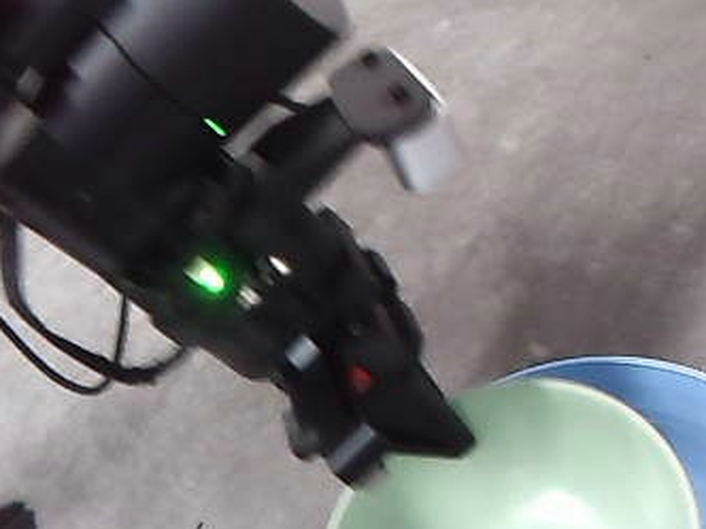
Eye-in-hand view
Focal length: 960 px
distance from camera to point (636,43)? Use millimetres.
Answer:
About 550 mm.
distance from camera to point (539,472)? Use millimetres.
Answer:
About 364 mm.
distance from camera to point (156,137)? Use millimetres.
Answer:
About 261 mm.
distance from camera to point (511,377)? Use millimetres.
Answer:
About 418 mm.
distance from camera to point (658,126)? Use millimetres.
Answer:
About 503 mm.
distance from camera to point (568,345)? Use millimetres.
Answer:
About 443 mm.
